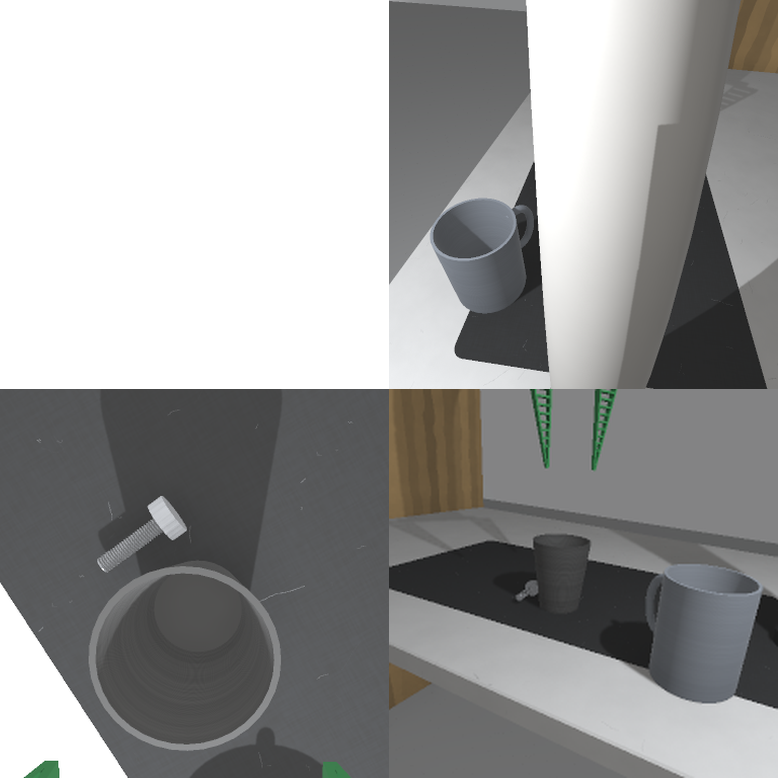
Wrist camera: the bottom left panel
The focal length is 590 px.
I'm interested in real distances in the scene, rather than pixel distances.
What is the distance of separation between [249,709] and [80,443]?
0.180m

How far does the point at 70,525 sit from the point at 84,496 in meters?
0.019

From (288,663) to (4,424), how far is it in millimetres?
216

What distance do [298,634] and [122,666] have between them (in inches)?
4.66

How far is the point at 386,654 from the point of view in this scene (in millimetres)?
351

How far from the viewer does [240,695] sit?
28.2 centimetres

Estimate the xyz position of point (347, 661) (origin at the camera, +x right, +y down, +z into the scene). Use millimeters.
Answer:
(94, 48, 354)

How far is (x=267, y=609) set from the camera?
1.151 feet

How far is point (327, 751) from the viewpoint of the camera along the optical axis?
14.39 inches

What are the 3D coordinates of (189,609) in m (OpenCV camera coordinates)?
(-0.003, 0.015, 0.350)

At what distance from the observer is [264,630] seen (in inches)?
10.51

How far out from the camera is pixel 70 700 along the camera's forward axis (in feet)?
1.213

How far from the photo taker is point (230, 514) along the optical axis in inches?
13.46

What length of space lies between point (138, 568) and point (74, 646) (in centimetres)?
6.3

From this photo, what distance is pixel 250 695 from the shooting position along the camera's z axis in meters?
0.273

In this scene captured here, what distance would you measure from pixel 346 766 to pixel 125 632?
174 mm

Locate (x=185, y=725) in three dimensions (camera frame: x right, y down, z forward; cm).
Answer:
(-0.4, 6.7, 27.6)

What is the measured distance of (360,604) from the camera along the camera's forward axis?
34.7cm
